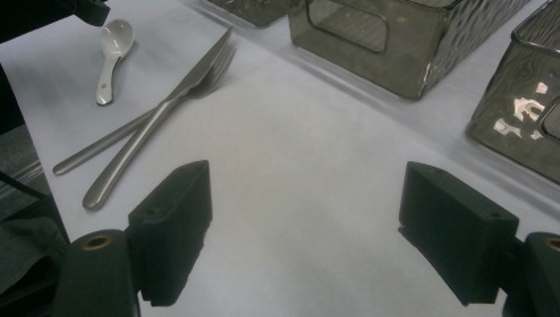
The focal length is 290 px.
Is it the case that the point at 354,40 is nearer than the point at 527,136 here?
No

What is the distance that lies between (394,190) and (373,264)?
52mm

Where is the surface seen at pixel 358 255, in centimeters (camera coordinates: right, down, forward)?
(4.7, 5.7, 16.9)

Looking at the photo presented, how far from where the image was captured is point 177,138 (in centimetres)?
24.7

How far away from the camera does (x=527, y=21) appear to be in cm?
15.4

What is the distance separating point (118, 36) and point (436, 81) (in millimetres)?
352

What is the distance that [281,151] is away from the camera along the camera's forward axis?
0.22m

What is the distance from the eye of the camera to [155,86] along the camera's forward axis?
0.29 metres

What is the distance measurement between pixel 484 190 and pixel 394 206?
5.8cm

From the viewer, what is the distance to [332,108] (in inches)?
9.53

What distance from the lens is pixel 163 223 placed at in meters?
0.06

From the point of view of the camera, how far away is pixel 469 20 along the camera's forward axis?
0.21m

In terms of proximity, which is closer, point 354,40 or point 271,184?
point 271,184

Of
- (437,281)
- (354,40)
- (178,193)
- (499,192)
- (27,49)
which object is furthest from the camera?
(27,49)

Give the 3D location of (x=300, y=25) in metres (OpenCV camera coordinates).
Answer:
(0.020, -0.129, 0.277)

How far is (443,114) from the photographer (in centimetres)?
22.2

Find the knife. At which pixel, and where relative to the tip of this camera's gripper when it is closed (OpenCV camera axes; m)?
(165, 110), offset (-0.111, -0.050, 0.145)

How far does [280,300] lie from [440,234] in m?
0.11
